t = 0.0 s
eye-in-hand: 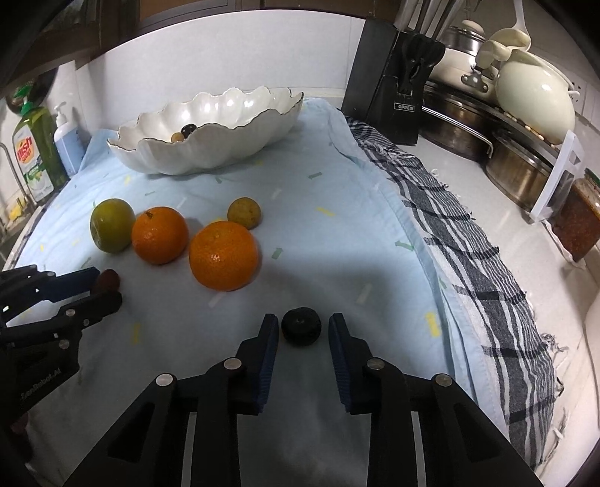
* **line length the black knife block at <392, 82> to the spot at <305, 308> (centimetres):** 34.3
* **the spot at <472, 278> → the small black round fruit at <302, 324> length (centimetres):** 14.2
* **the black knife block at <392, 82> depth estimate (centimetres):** 25.2
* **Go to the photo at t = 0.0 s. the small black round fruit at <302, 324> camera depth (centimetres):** 11.6
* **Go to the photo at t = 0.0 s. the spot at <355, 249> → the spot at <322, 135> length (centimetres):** 23.2
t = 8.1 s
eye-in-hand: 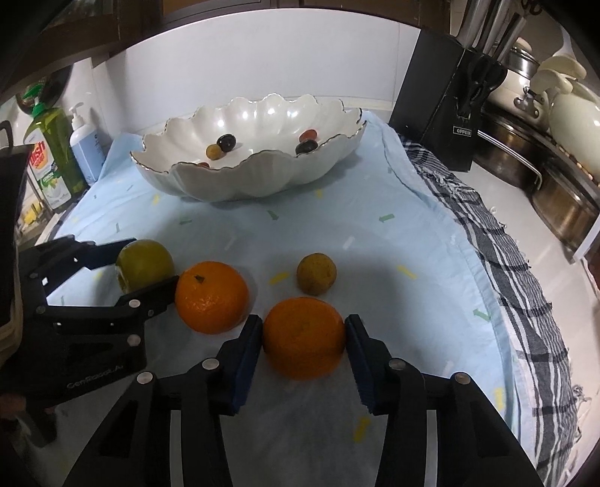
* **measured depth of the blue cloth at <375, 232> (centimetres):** 18.1
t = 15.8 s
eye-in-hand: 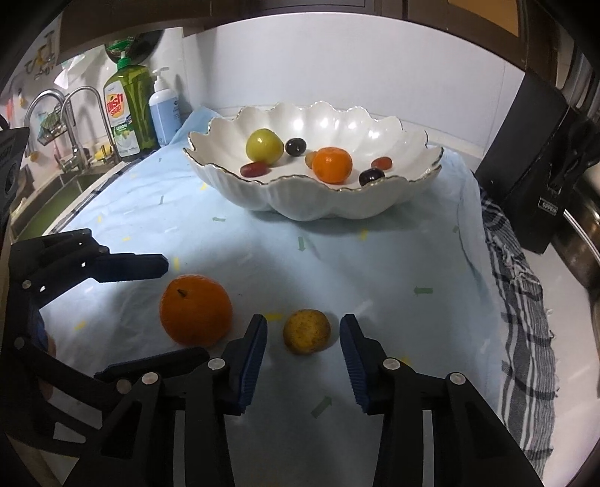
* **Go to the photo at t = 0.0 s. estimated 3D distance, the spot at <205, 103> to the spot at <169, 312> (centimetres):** 39.2
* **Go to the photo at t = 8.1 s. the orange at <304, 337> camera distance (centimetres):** 10.0
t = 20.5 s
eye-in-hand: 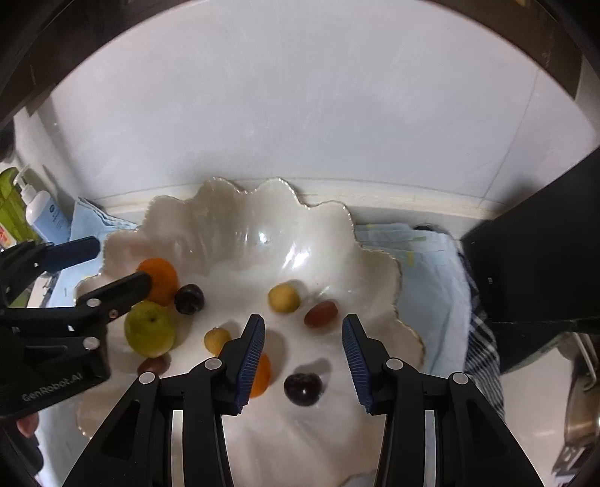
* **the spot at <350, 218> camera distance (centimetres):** 17.4
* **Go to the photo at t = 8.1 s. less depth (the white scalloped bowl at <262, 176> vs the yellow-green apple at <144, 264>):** yellow-green apple
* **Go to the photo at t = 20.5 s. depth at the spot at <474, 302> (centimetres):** 18.6
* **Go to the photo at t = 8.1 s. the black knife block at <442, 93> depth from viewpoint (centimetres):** 20.7
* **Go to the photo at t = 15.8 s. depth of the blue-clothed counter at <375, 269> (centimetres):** 16.5
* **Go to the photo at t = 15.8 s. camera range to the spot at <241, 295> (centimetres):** 15.3
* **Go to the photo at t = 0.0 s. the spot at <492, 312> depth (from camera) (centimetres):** 12.8
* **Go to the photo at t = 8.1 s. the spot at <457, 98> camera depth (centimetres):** 20.3
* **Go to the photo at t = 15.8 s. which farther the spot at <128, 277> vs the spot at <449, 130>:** spot at <449, 130>
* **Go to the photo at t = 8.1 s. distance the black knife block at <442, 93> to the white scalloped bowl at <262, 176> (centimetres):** 27.1
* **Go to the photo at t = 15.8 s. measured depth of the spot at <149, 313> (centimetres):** 13.9
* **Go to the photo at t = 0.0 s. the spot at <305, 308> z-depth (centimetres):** 12.5
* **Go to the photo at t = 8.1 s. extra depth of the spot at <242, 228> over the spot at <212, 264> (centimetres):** 6.3
